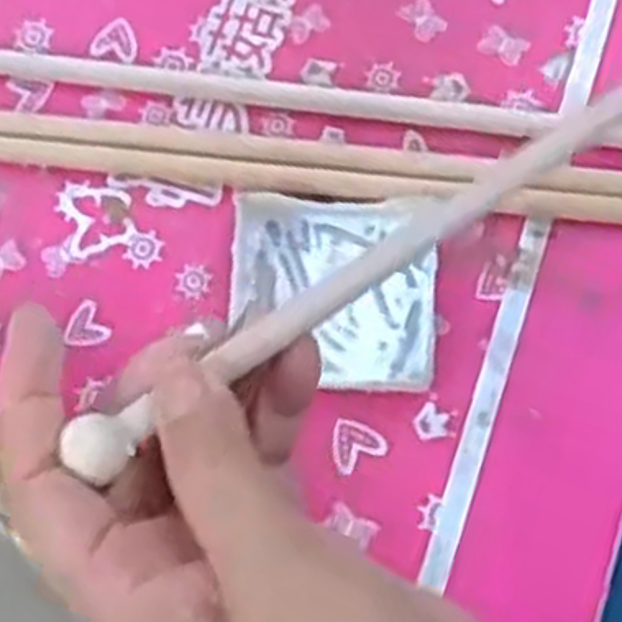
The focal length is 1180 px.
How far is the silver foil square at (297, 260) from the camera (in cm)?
44.6
